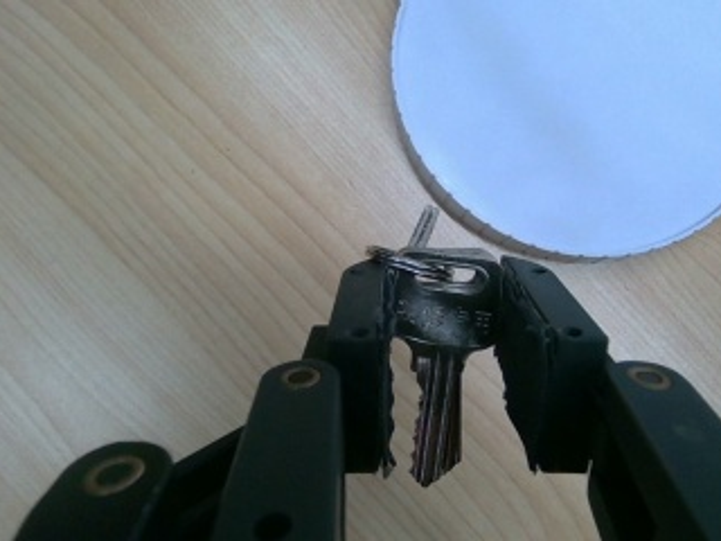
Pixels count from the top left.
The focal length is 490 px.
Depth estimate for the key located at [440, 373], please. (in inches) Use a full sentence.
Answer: Looking through the camera, the key located at [440, 373] is about 3.7 inches away.
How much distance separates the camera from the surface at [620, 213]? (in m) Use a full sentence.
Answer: From where the picture was taken, the surface at [620, 213] is about 0.195 meters away.
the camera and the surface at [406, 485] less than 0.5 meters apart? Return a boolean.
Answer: True
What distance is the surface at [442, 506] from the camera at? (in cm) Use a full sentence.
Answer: The surface at [442, 506] is at a depth of 20.1 centimeters.
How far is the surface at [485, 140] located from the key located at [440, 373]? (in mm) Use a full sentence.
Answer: The surface at [485, 140] and the key located at [440, 373] are 136 millimeters apart.
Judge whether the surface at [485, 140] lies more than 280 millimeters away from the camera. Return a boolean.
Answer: False
